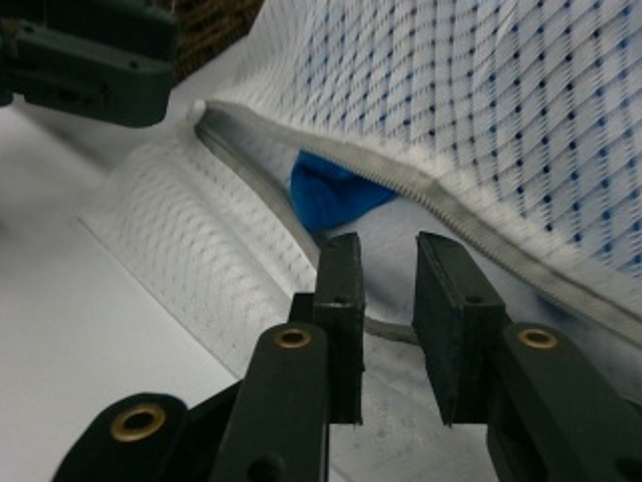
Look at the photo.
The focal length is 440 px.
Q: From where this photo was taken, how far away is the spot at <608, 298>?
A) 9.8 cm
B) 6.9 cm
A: A
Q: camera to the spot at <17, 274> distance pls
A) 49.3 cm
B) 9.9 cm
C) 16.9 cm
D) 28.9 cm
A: C
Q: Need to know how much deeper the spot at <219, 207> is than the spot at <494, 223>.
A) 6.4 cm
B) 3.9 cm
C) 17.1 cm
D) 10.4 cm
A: A
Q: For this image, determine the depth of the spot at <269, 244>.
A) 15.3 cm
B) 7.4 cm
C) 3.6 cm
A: A
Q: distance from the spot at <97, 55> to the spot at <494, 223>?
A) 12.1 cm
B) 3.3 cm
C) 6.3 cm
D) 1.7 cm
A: A
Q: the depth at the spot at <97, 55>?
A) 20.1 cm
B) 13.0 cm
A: B
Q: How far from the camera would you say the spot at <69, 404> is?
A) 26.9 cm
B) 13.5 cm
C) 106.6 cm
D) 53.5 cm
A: B
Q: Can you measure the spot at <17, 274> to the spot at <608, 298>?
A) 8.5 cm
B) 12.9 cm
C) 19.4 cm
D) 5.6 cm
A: C
